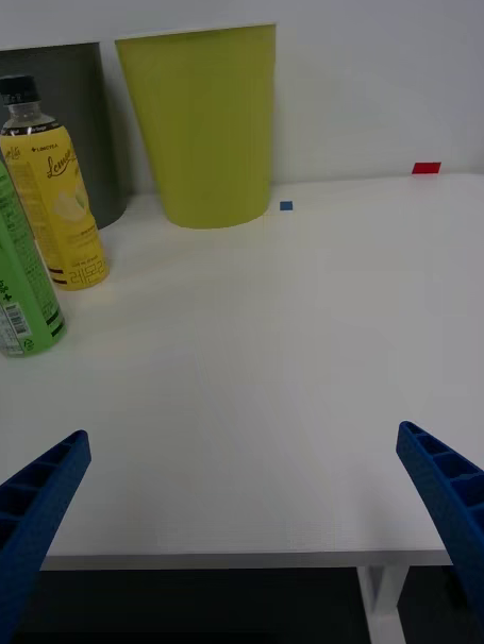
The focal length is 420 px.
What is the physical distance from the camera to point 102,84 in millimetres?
546

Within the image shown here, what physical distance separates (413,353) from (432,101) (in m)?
0.497

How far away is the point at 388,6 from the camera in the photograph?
0.563 m

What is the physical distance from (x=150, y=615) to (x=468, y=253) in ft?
3.424

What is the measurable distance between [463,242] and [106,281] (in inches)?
16.44

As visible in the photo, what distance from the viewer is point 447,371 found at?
31.8cm

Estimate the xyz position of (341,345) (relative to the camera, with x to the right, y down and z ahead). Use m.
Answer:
(0.084, 0.020, 0.352)

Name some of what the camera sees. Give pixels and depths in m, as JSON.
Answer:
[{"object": "table leg", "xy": [379, 604], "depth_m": 0.928}]

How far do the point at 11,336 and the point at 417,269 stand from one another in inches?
15.79

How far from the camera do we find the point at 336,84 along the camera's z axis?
0.622 metres

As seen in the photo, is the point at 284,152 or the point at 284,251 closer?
the point at 284,251

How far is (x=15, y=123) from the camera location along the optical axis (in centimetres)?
37.5

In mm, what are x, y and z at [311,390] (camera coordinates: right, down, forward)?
(52, 51, 312)

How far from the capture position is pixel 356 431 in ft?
0.913

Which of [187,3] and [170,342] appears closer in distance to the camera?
[170,342]

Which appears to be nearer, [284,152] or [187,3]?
[187,3]

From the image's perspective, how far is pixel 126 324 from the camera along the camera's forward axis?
40.2 cm

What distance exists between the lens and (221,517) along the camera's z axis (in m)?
0.238
